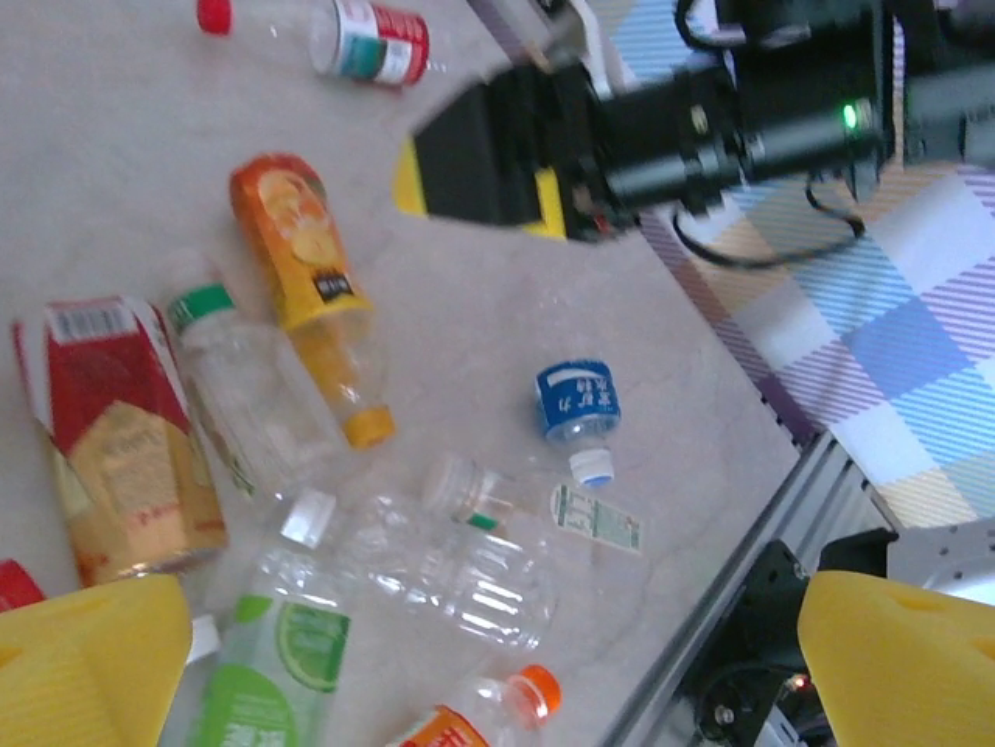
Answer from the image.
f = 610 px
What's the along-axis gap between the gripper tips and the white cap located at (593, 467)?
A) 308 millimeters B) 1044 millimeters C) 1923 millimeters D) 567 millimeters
A
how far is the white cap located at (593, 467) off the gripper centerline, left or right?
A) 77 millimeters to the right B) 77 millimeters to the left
A
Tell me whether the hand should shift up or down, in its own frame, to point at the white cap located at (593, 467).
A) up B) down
B
